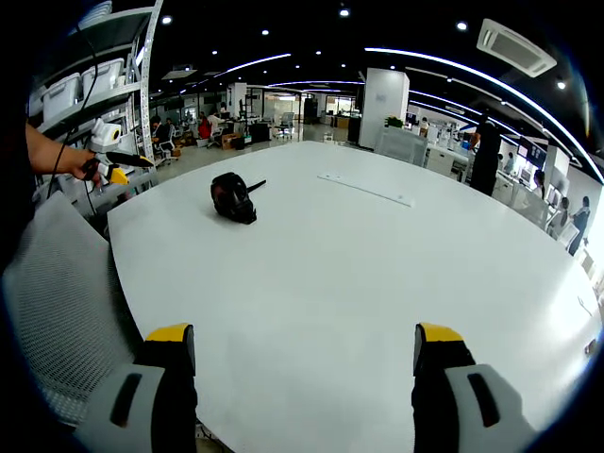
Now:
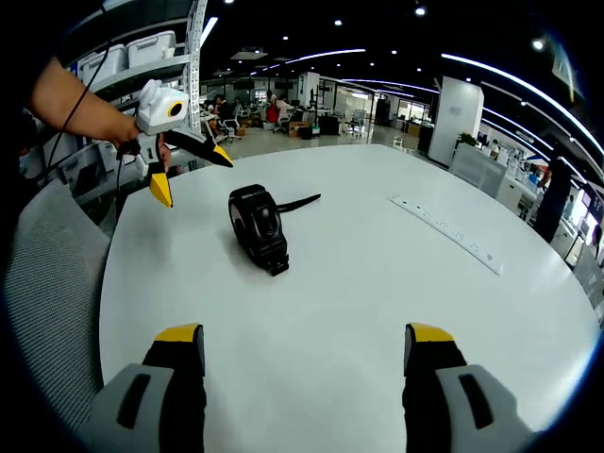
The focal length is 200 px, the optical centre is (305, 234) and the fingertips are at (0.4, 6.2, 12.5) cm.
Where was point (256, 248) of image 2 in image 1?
[235, 208]
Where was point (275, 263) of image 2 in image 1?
[248, 216]
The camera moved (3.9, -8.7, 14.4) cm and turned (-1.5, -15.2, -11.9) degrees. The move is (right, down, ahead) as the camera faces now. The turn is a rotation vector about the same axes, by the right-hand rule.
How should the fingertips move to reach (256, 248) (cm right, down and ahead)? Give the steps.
Match in image 1: (235, 208)
Lens distortion: small
Without the rotation = (235, 208) rotated by (1.5, 15.2, 11.9) degrees = (297, 196)
Parallax in y = 196 - 248 = -52 px
Pixels from centre = 196 - 234 = -38 px
Depth = (focal length * move down - pixels from centre * move ahead) / parallax = (200 * (-8.7) - (-38) * 14.4) / (-52) = (-1740 - (-547.2)) / (-52) = -1192.8 / (-52) = 22.9 cm
Right of the camera = (x - centre x) * depth / focal length = (256 - 305) * 22.9 / 200 = -5.6 cm
Down from the camera = (y - centre y) * depth / focal length = (248 - 234) * 22.9 / 200 = 1.6 cm
From the fingertips = (right, down, depth) - fingertips = (-5.6, 1.6, 22.9) - (0.4, 6.2, 12.5) = (-6.0, -4.6, 10.4) cm
Between the fingers? no
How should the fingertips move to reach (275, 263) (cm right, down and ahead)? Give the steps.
Match in image 1: (248, 216)
Lens distortion: small
Without the rotation = (248, 216) rotated by (1.5, 15.2, 11.9) degrees = (307, 206)
Parallax in y = 206 - 263 = -57 px
Pixels from centre = 206 - 234 = -28 px
Depth = (focal length * move down - pixels from centre * move ahead) / parallax = (200 * (-8.7) - (-28) * 14.4) / (-57) = (-1740 - (-403.2)) / (-57) = -1336.8 / (-57) = 23.5 cm
Right of the camera = (x - centre x) * depth / focal length = (275 - 305) * 23.5 / 200 = -3.5 cm
Down from the camera = (y - centre y) * depth / focal length = (263 - 234) * 23.5 / 200 = 3.4 cm
From the fingertips = (right, down, depth) - fingertips = (-3.5, 3.4, 23.5) - (0.4, 6.2, 12.5) = (-3.9, -2.8, 11.0) cm
Between the fingers? no
